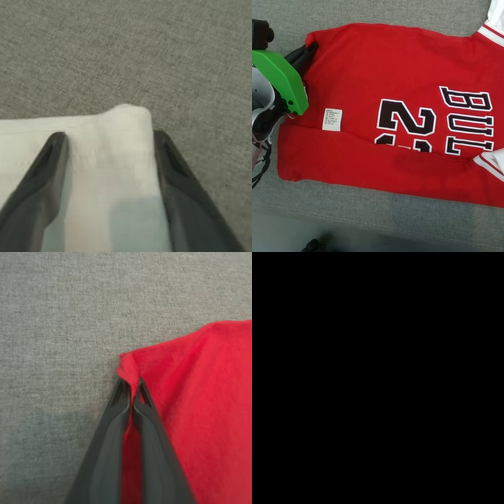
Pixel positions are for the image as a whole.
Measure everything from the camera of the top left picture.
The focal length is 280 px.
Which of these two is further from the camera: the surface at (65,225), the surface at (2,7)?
the surface at (2,7)
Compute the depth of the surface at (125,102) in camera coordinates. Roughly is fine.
approx. 106 mm
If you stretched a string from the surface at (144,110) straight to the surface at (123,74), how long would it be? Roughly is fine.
approx. 19 mm
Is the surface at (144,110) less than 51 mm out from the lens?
no
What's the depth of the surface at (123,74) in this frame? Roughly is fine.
approx. 111 mm
